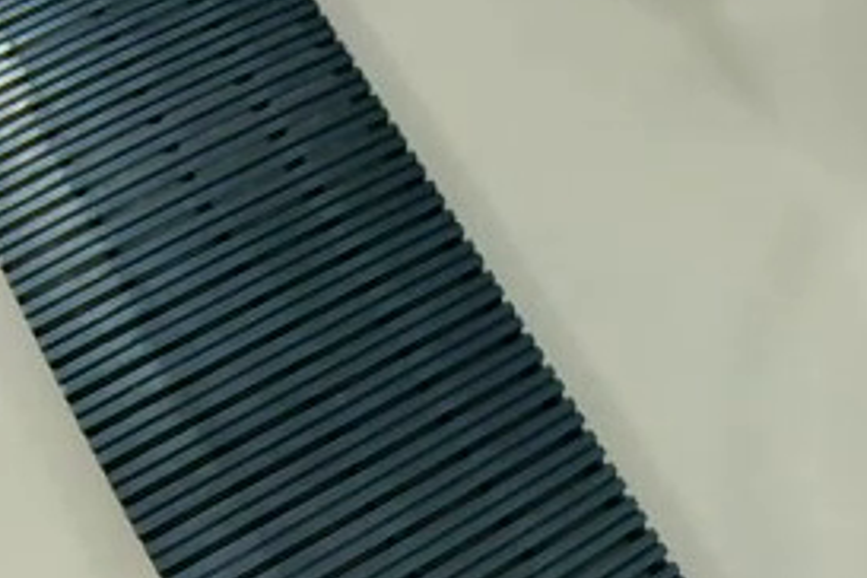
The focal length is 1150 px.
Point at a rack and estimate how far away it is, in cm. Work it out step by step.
Location: (277, 385)
Endpoints: (103, 466), (468, 241)
Size in the image = √((468 − 103)² + (466 − 241)²) = 429 px
True size ≈ 17.6 cm
Depth = focal length × true size / size in the image = 1150 × 17.6 / 429 = 47.2 cm
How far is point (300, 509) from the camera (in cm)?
43.8
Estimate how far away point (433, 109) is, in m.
0.52
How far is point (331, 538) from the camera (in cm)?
43.6
